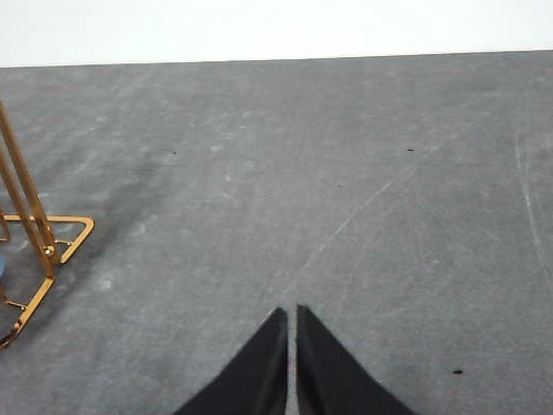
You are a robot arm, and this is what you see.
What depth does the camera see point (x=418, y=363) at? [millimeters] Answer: Roughly 277 millimeters
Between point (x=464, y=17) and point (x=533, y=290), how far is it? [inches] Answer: Roughly 17.1 inches
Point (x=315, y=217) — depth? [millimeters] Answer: Roughly 380 millimeters
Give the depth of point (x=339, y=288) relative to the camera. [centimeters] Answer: Roughly 32.6 centimeters
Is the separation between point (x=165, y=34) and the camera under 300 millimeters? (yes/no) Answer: No
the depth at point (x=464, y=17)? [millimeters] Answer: Roughly 609 millimeters
